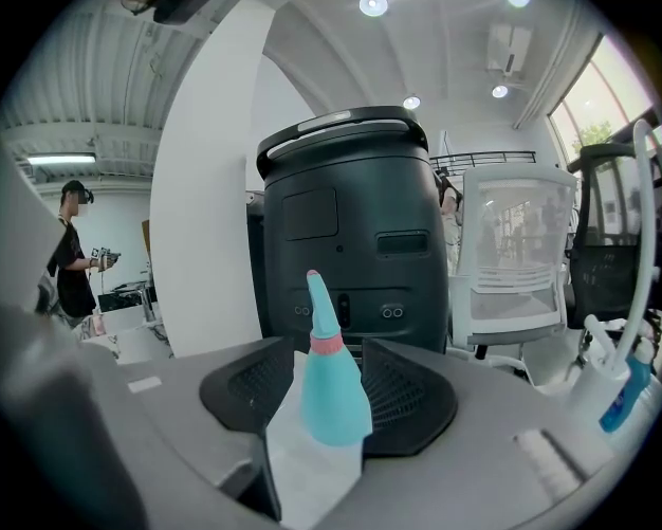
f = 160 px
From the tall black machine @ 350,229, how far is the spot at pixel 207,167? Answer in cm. ~38cm
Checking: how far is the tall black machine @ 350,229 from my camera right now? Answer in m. 0.36m, roughly.
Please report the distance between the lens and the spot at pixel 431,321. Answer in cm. Maybe 35cm.
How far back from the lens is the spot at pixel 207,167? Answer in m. Its depth is about 0.29m.
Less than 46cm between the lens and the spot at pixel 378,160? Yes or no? yes
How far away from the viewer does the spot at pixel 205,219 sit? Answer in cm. I'd estimate 31cm.
